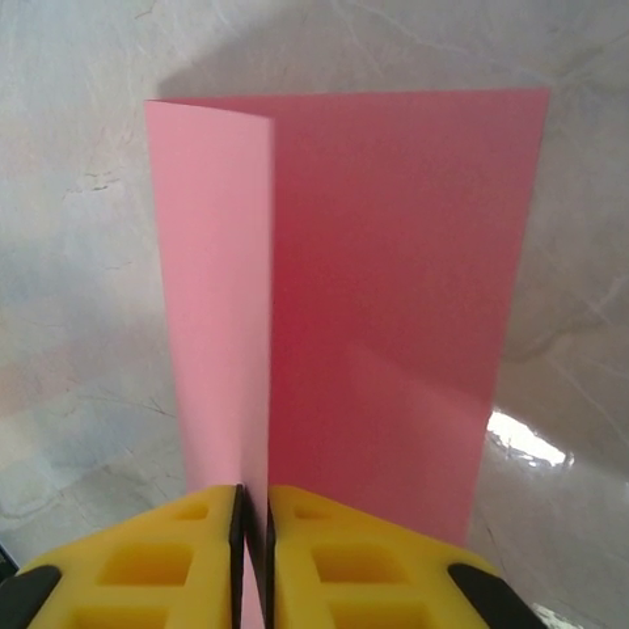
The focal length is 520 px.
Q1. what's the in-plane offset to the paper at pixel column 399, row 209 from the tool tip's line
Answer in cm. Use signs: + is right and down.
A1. [2.7, -4.9]

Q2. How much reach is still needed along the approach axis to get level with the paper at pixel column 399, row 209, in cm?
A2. 2.5

